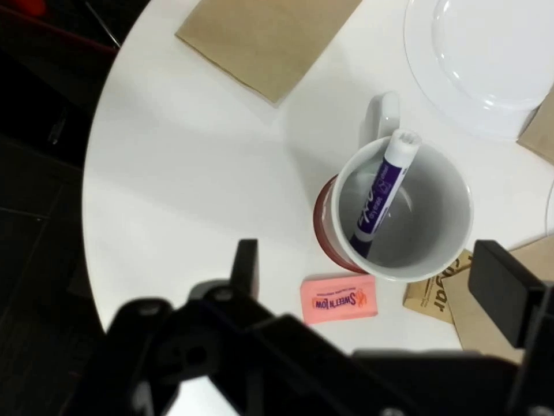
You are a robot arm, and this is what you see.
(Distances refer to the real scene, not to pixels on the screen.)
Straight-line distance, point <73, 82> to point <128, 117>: 92 centimetres.
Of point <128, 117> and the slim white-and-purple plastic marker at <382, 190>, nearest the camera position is the slim white-and-purple plastic marker at <382, 190>.
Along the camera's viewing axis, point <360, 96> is 38 centimetres out.
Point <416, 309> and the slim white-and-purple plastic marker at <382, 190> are 13 centimetres apart.
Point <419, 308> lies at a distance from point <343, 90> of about 20 centimetres.
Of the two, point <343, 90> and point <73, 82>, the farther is point <73, 82>.
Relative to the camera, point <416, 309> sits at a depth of 35 centimetres.
